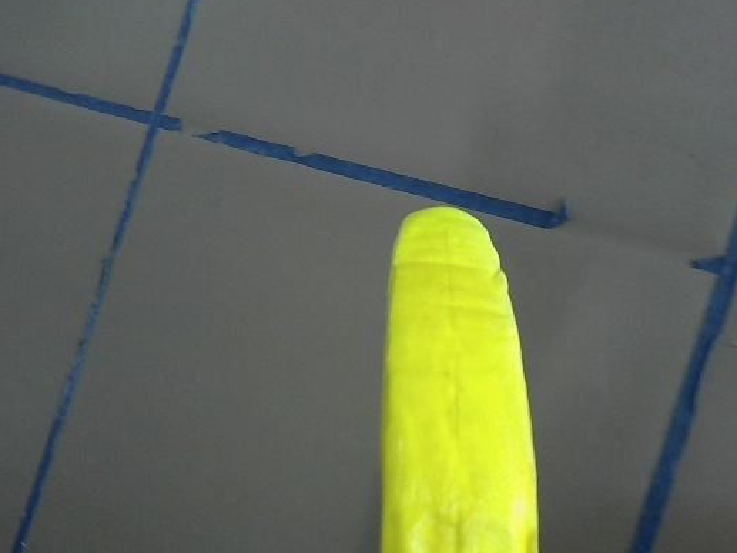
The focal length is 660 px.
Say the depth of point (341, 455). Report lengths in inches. Roughly 15.9 inches from the viewpoint.
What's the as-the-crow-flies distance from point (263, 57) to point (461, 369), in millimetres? Somewhere around 394 millimetres.
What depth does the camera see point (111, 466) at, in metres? It's 0.477 metres away.
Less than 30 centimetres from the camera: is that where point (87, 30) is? no
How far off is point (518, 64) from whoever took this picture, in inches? It's 15.3 inches away.
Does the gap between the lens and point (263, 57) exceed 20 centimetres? yes
